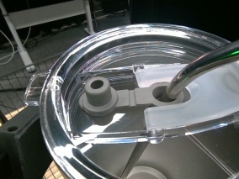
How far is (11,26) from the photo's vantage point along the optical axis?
1752mm

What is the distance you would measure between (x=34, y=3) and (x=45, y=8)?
0.096 meters

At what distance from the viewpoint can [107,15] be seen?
2550 millimetres

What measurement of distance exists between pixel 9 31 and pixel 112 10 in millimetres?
1269

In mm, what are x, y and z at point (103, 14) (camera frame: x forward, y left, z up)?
(2528, 207, 1029)

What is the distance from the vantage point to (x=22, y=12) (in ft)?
5.839

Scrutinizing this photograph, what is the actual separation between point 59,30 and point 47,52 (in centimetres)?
48.5

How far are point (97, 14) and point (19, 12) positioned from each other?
99.6 centimetres

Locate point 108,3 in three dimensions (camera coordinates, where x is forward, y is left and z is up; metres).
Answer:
(2.451, 0.134, 1.147)

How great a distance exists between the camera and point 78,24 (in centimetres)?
239.1

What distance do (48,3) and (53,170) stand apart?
74.16 inches

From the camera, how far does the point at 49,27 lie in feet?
7.218

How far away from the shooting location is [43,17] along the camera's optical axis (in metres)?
1.888

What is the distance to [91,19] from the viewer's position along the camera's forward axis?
6.570ft

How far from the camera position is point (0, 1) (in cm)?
159.8

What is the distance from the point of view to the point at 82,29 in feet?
7.417

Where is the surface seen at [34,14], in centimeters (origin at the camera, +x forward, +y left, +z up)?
(183.9, 81.1, 72.5)
